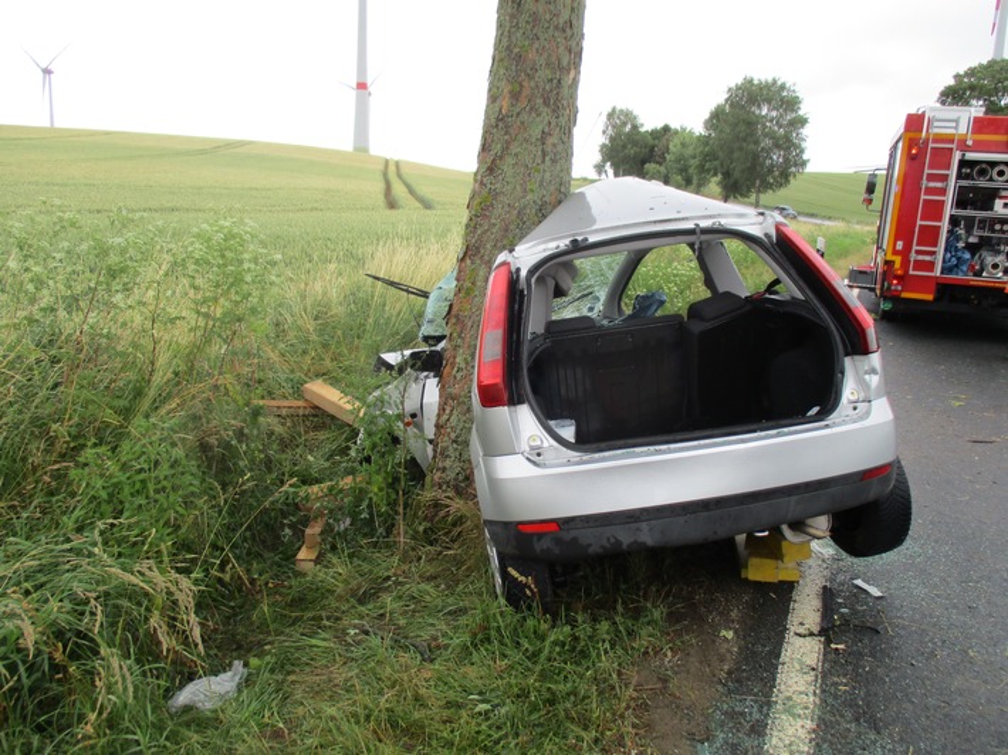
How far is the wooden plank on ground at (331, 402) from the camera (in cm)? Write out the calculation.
Edges: (303, 385), (359, 416)
True size ~ 39.9 cm
Size in pixels = sqrt((359 - 303)**2 + (416 - 385)**2) = 64 px
Focal length ~ 810 px
Depth = focal length * true size / size in pixels = 810 * 39.9 / 64 = 505.0 cm
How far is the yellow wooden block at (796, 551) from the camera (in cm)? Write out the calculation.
Edges: (783, 551), (812, 551)
True size ~ 12.1 cm
Size in pixels = 812 - 783 = 29 px
Depth = focal length * true size / size in pixels = 810 * 12.1 / 29 = 338.0 cm
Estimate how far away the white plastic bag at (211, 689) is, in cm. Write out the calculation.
Edges: (168, 709), (246, 671)
True size ~ 30.0 cm
Size in pixels = sqrt((246 - 168)**2 + (709 - 671)**2) = 87 px
Depth = focal length * true size / size in pixels = 810 * 30.0 / 87 = 279.3 cm
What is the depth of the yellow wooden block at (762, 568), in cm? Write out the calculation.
Edges: (741, 568), (778, 572)
True size ~ 16.0 cm
Size in pixels = sqrt((778 - 741)**2 + (572 - 568)**2) = 37 px
Depth = focal length * true size / size in pixels = 810 * 16.0 / 37 = 350.3 cm
